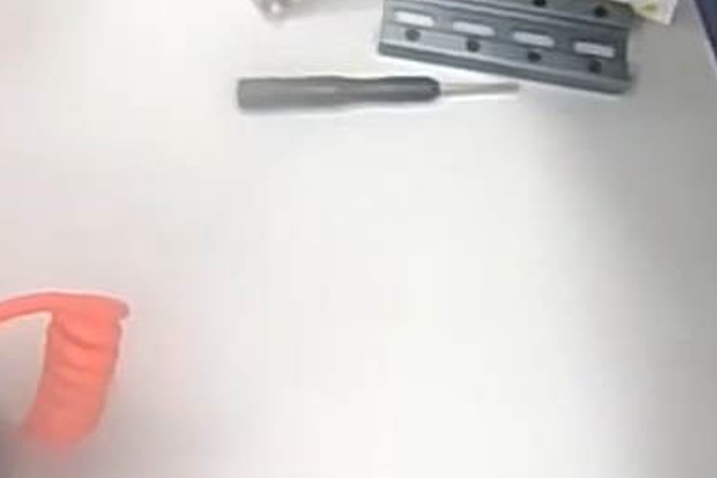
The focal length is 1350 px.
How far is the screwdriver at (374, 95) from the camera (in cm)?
35.3
